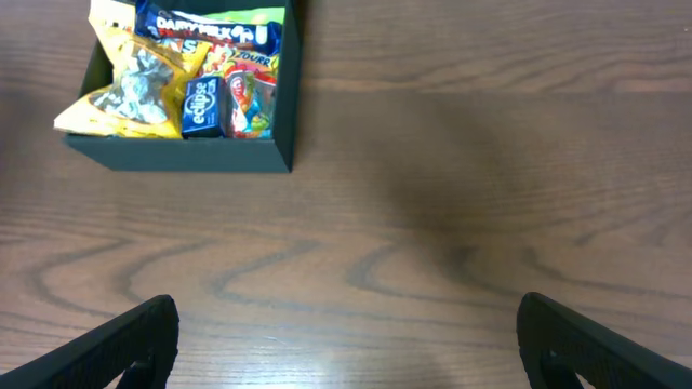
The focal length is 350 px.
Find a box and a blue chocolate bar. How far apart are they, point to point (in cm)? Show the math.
Box: at (200, 155), depth ≈ 34.0 cm
Blue chocolate bar: at (205, 106), depth ≈ 34.6 cm
Difference across the image ≈ 4.9 cm
Depth difference = 34.6 − 34.0 = 0.6 cm
Straight-line distance = √(difference across the image² + depth difference²) = √(4.9² + 0.6²) = 4.9 cm
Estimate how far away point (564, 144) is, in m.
0.378
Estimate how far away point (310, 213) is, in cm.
36.4
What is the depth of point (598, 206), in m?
0.354
